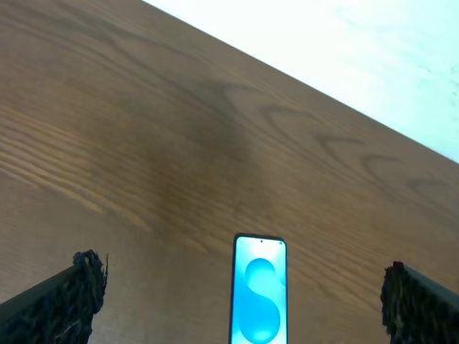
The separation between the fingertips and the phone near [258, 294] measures 33 cm.
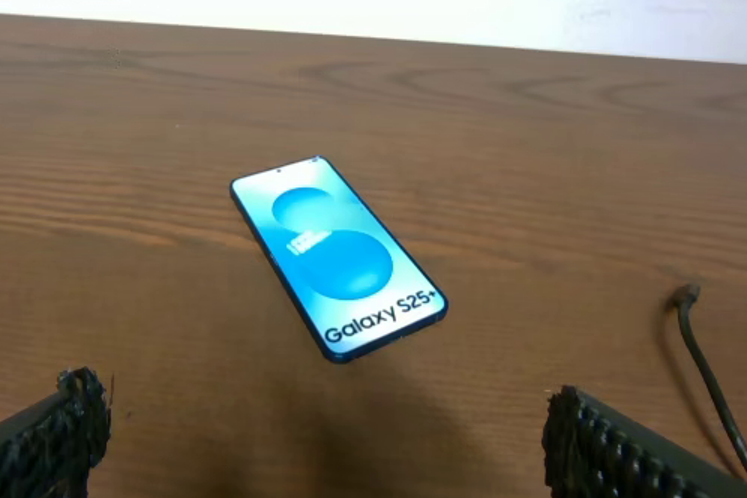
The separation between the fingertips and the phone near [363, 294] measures 18 cm.
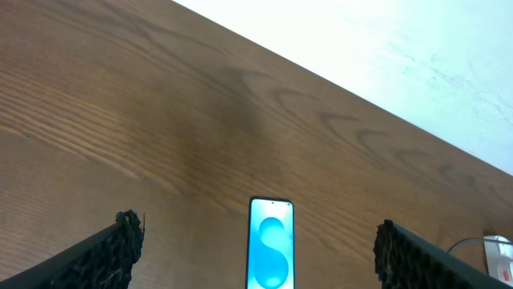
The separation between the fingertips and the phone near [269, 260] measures 33 cm.
